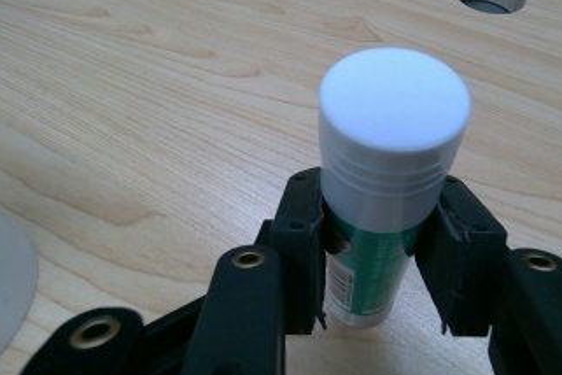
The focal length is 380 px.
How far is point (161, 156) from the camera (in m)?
0.178
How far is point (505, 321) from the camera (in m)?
0.073
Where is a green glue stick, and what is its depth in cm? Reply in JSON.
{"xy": [394, 114], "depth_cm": 6.4}
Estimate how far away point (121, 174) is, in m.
0.171
